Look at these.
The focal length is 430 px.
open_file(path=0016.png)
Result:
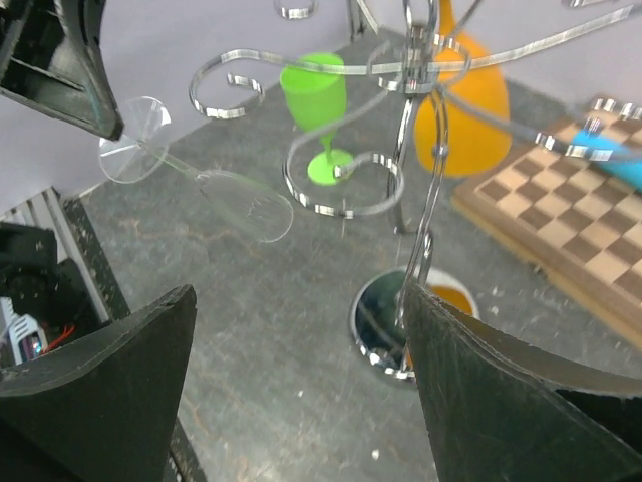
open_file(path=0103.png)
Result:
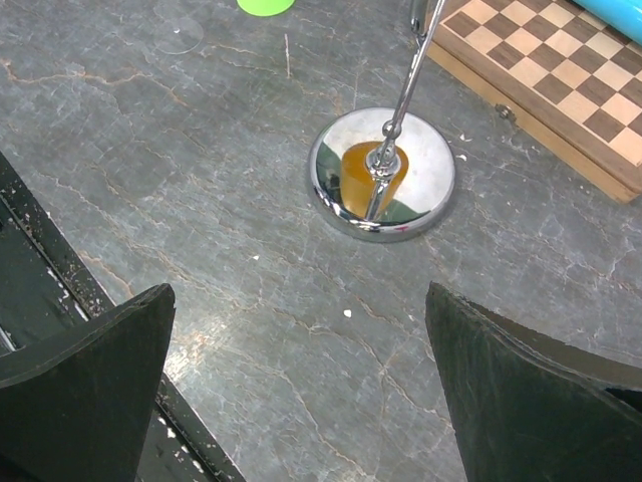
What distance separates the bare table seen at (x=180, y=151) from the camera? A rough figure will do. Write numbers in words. forty-five centimetres
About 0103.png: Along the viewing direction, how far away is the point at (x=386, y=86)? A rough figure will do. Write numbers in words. forty-eight centimetres
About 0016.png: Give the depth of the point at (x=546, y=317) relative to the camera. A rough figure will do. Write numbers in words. forty-seven centimetres
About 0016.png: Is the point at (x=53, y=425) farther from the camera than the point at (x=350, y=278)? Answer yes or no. no
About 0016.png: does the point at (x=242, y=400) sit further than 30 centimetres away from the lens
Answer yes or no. yes
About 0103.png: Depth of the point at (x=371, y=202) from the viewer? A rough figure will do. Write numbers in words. forty centimetres
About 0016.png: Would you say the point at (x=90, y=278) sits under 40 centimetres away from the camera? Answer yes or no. no
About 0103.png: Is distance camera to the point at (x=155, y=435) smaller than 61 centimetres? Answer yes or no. yes
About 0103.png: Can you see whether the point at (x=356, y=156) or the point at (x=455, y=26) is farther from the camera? the point at (x=455, y=26)
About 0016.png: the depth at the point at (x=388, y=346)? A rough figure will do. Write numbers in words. forty-seven centimetres
